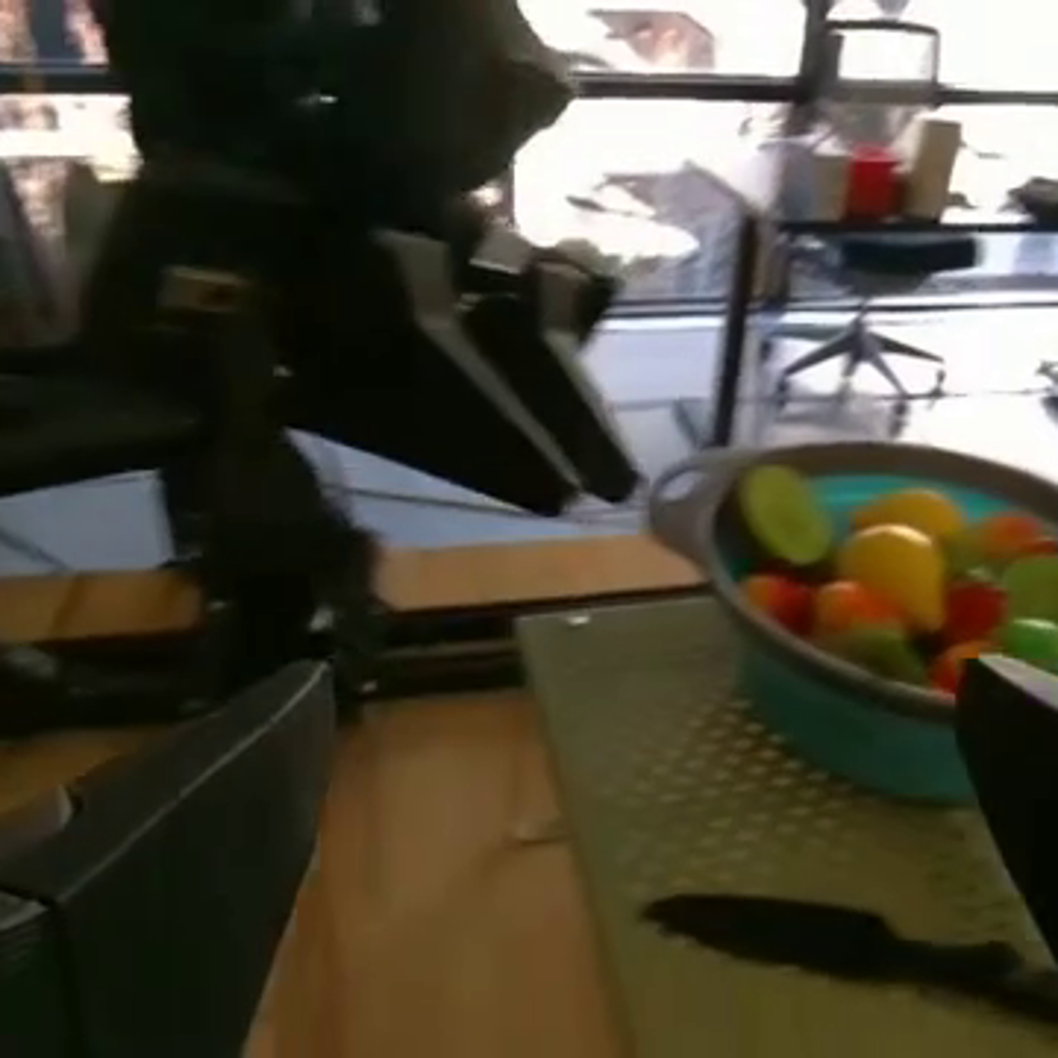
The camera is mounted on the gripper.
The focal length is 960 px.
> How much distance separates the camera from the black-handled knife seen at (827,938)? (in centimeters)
32 cm, roughly.
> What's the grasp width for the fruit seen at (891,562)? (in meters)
Just about 0.04 m.
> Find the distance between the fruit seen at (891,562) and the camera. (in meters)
Approximately 0.39 m.
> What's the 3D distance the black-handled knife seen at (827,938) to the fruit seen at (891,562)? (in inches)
It comes to 6 in.
